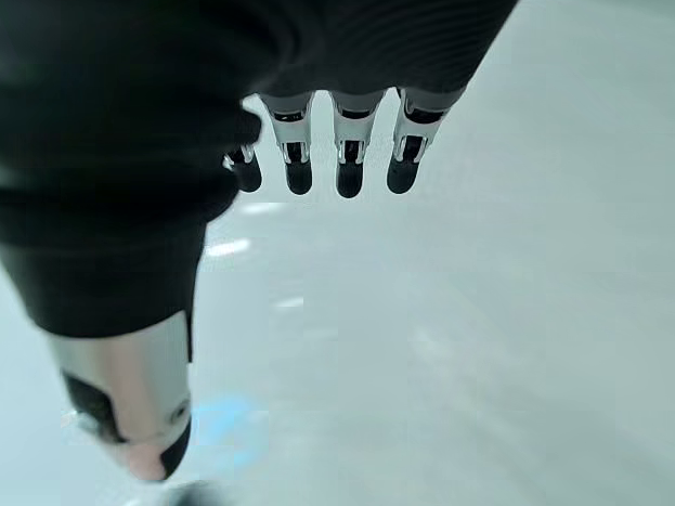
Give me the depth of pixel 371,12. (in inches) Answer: That's 2.8in.
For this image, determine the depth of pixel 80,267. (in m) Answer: I'd estimate 0.063m.
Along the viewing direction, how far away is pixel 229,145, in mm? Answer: That's 65mm.
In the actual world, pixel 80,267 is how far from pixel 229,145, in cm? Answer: Best guess: 3.6cm.
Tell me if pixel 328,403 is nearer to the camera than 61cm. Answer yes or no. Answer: Yes.
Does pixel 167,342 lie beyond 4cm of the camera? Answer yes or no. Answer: Yes.
